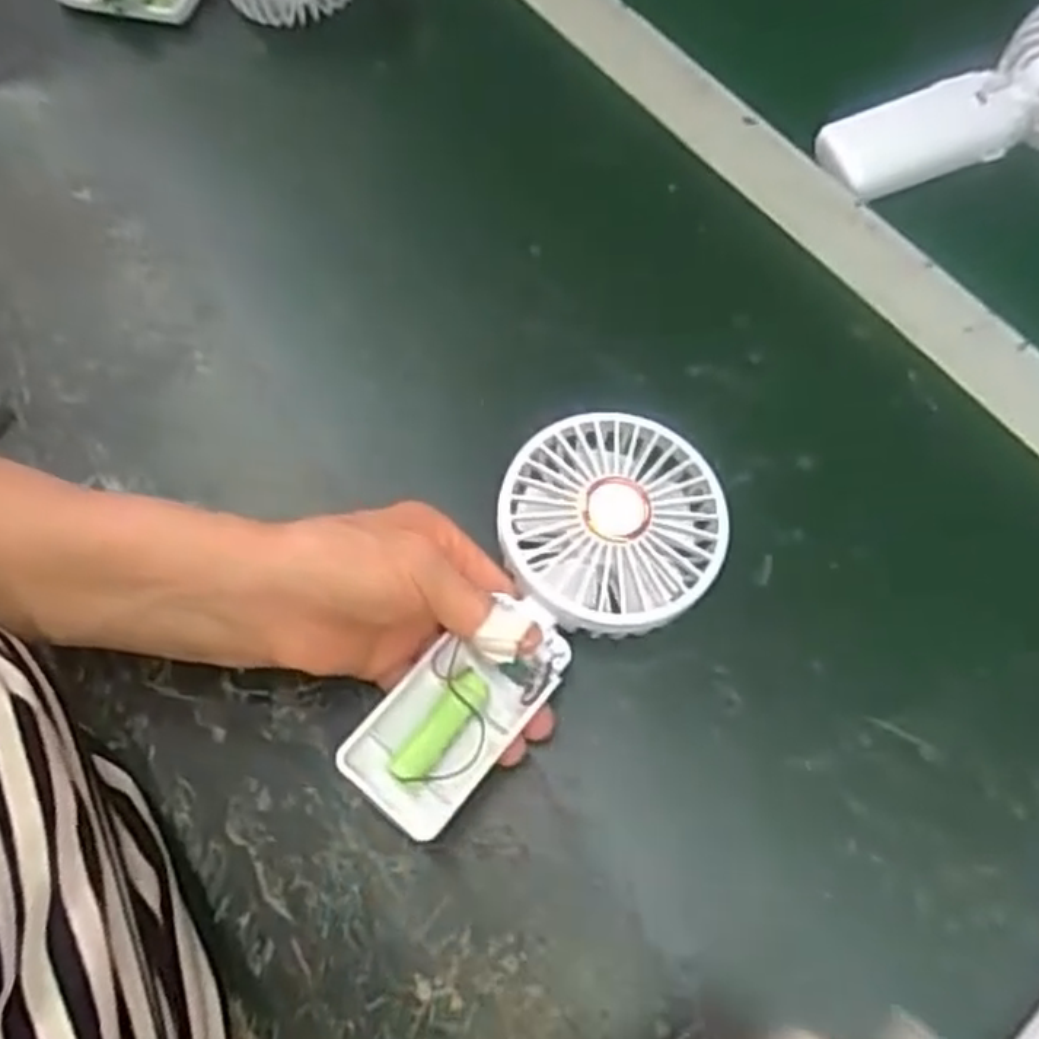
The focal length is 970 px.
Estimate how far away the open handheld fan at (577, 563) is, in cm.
37.3
